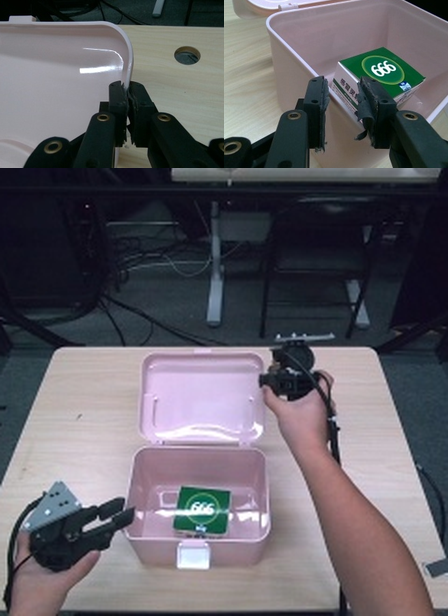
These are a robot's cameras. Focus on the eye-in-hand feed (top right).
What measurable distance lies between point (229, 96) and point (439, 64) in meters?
0.31

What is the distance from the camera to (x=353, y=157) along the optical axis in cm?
11.5

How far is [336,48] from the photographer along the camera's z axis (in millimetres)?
260

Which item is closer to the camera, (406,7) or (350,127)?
(350,127)

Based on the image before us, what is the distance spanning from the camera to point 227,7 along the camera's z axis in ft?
1.31

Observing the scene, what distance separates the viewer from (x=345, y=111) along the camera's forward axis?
0.09 meters

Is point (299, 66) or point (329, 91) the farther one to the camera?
point (299, 66)

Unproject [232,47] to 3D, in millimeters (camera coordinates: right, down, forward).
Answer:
(-195, -69, 303)

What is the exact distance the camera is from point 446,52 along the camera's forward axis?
237 mm

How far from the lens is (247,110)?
22.3cm

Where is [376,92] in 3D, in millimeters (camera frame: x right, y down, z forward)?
(21, 5, 87)

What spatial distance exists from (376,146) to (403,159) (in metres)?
0.01

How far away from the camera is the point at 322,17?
209 mm

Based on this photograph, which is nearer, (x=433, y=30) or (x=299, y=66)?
(x=299, y=66)

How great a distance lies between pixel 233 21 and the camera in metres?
0.36

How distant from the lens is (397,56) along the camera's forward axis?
0.23 metres

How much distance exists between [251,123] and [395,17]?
0.27 m

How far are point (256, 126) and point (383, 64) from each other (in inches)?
7.18

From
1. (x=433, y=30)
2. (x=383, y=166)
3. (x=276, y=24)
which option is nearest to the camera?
(x=276, y=24)

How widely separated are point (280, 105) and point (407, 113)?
191 mm

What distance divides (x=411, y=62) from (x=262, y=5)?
0.773 feet

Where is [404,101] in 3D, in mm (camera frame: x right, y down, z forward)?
(87, 22, 216)

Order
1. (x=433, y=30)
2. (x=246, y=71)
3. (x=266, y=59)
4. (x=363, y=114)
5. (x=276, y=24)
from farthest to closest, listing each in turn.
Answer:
(x=266, y=59) > (x=246, y=71) > (x=433, y=30) > (x=276, y=24) > (x=363, y=114)
